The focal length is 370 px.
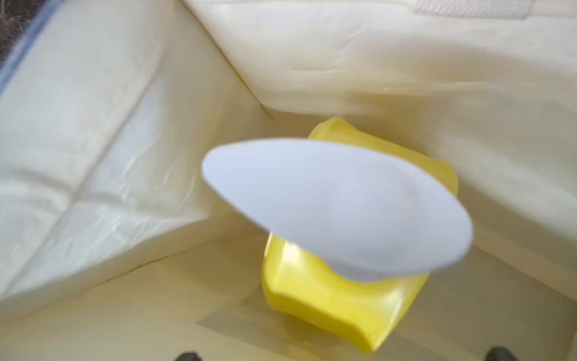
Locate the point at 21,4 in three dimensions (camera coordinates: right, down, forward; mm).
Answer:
(-283, -179, 437)

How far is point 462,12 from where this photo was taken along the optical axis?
0.355 feet

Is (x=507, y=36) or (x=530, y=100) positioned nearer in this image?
(x=507, y=36)

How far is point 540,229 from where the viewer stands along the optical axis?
221mm

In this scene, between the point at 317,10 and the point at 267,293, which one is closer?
the point at 317,10

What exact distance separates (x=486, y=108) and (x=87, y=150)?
0.518 feet

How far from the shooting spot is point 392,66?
0.481ft

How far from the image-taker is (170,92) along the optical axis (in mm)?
144

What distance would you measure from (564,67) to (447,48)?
0.136 feet

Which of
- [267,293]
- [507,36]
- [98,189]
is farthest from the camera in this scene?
[267,293]

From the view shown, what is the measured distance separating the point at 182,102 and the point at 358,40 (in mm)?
72

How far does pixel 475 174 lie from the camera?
19.8 cm

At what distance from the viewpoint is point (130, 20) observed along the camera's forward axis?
11.9 centimetres

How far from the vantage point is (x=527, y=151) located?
17.1cm

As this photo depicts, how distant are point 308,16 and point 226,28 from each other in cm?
3.4

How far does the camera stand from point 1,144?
10.9cm

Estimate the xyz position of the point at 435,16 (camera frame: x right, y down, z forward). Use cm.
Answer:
(4.8, -5.0, 11.2)
